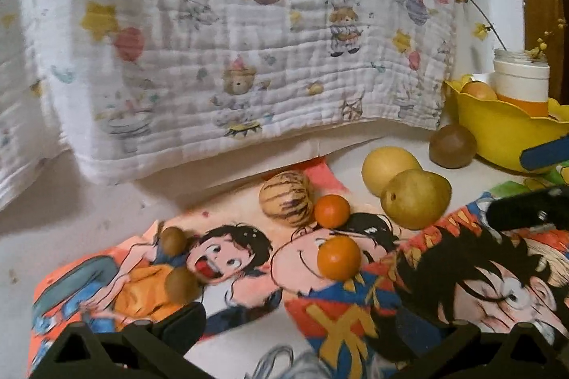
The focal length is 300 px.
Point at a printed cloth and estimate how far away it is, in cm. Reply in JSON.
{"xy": [238, 54], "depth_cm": 21.9}
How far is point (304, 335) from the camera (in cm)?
18.7
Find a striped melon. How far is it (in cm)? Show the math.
Location: (285, 199)
Edges: (258, 194), (314, 201)
Size in pixels = sqrt((314 - 258)^2 + (201 - 194)^2) = 56 px
Real size ≈ 5.3 cm
Depth = focal length * real size / size in pixels = 300 * 5.3 / 56 = 28.4 cm
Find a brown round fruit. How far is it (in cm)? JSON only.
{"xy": [453, 146], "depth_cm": 33.3}
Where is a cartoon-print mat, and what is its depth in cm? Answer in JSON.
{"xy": [479, 283], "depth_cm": 19.9}
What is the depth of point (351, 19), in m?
0.245
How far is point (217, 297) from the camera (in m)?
0.226
